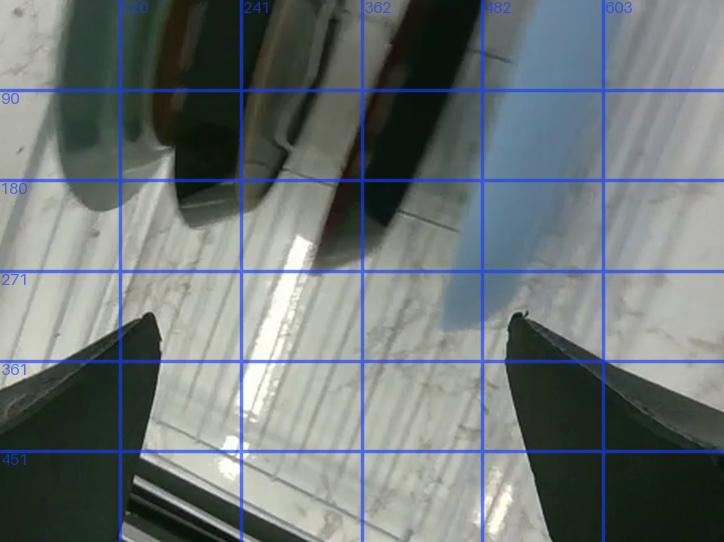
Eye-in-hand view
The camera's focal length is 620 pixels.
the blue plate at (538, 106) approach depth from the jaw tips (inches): 3.2
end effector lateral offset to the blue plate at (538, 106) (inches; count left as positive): -2.7
